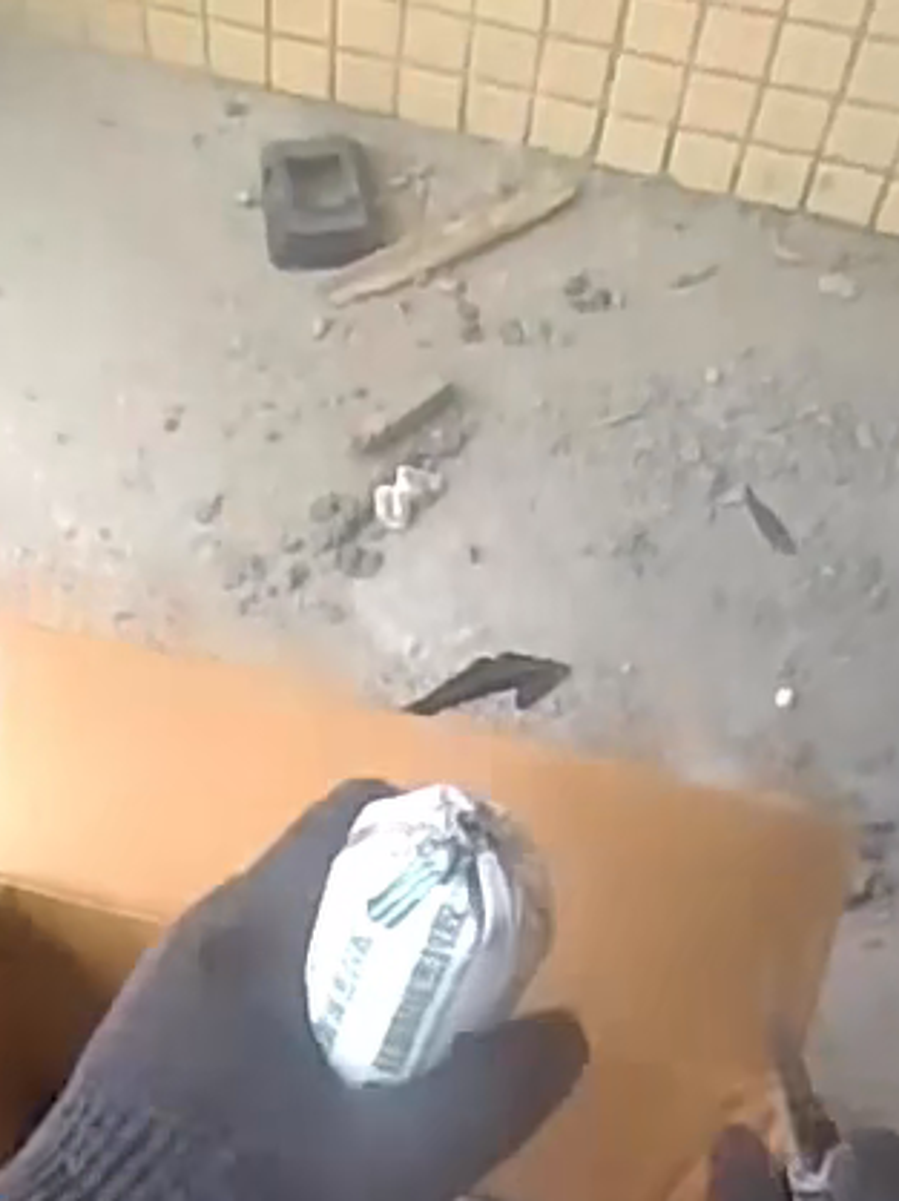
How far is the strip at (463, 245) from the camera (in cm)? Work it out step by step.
Edges: (327, 298), (577, 182)
True span: about 19.3 cm
Apparent span = sqrt((577 - 327)^2 + (298 - 182)^2) = 276 px
Focal length: about 1610 px
Distance from the camera = focal length * true span / apparent span = 1610 * 19.3 / 276 = 112.6 cm
